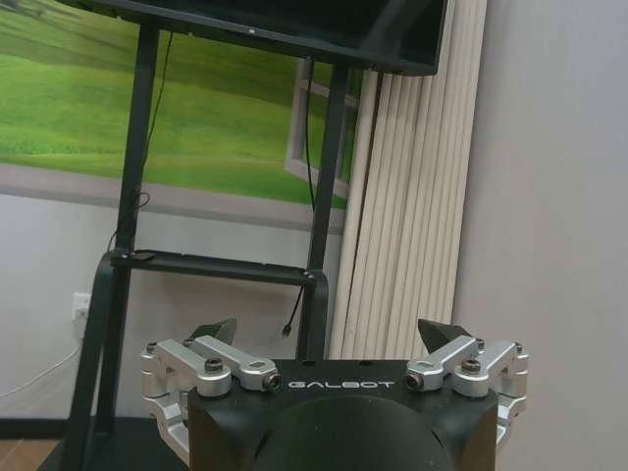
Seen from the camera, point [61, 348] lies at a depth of 1106 millimetres.
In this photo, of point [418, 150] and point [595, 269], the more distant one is point [418, 150].
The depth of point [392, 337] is 1167 millimetres.
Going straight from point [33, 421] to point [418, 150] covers 1371 millimetres.
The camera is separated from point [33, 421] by 1099 millimetres.
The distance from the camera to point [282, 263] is 1231 millimetres.
